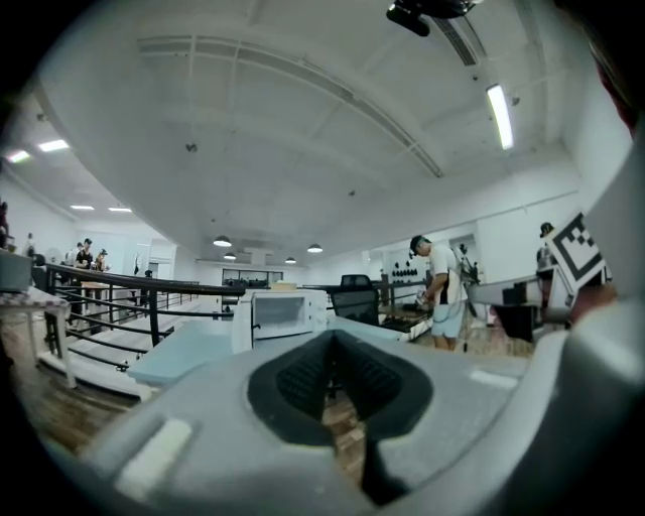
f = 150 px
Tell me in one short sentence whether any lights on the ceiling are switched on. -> Yes, several ceiling lights are on.
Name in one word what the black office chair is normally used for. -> Sitting
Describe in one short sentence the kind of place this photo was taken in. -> It is a large indoor room with white walls and a high white ceiling.
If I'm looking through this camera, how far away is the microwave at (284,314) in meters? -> 0.96 meters
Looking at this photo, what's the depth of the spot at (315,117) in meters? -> 1.90 meters
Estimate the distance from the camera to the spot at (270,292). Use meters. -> 0.75 meters
